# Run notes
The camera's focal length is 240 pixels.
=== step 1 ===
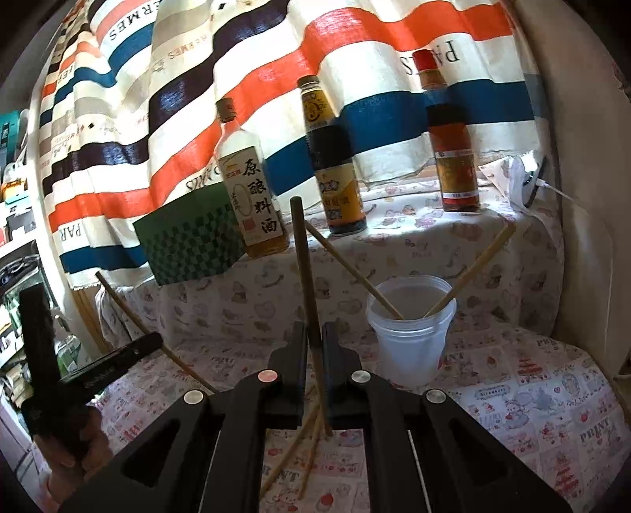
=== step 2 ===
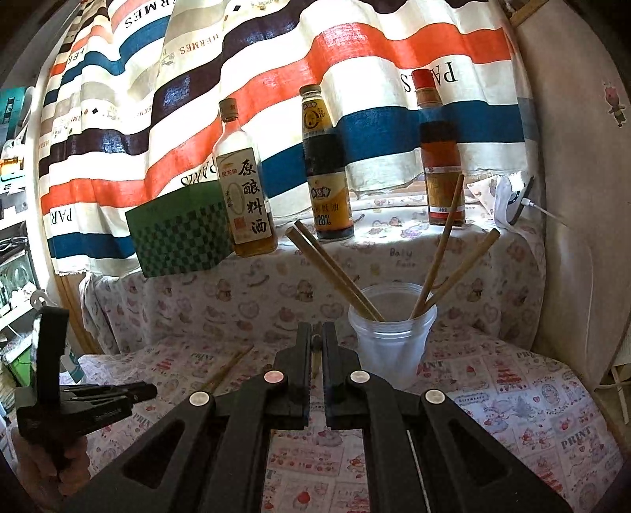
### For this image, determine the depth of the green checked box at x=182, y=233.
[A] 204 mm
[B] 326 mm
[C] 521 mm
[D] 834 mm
[B]

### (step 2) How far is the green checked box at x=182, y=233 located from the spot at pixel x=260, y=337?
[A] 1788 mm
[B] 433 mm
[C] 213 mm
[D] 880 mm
[C]

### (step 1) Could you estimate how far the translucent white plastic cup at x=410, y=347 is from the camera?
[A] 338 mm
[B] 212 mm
[B]

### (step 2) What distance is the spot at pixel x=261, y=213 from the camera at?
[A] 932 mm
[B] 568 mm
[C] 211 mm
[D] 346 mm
[D]

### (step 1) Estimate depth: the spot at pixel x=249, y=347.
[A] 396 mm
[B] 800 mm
[A]

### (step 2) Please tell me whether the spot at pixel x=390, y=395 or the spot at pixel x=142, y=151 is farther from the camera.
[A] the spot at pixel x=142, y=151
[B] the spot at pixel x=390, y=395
[A]

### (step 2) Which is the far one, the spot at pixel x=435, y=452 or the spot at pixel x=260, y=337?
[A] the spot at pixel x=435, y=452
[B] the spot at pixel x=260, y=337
[B]

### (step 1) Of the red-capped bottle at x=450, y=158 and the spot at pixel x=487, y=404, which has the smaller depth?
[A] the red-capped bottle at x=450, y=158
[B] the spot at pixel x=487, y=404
[B]

